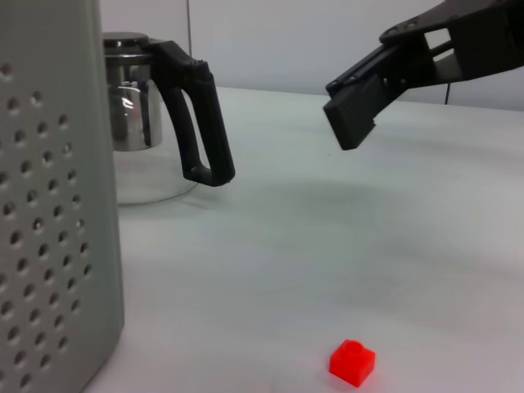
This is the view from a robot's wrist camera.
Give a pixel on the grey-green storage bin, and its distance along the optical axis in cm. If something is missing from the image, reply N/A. (50, 213), 17 cm
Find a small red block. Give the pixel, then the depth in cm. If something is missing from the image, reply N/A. (353, 362), 23 cm
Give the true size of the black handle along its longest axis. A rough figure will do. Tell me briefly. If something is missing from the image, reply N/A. I'd put the black handle at 11 cm.
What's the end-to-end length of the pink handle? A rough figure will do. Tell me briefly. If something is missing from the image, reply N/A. N/A
